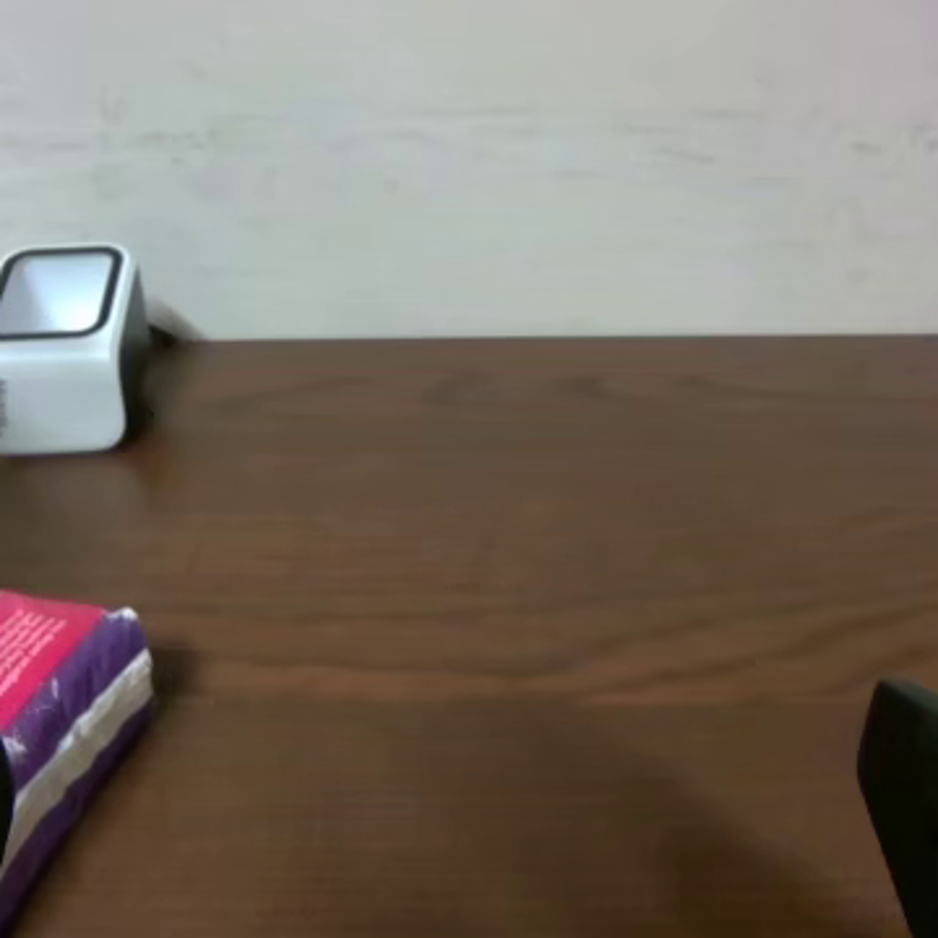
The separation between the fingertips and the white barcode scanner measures 42 centimetres.
